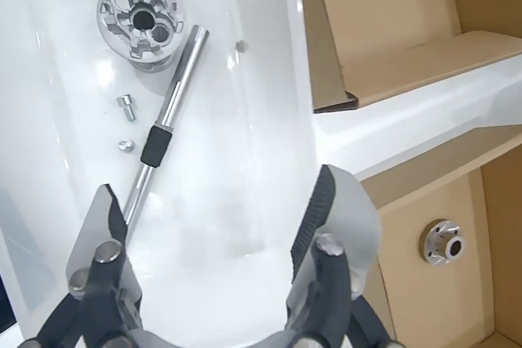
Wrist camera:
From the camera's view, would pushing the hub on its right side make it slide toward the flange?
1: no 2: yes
1
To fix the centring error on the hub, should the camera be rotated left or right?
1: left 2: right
1
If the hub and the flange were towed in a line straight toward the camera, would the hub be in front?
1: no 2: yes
2
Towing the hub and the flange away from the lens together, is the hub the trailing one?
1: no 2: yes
2
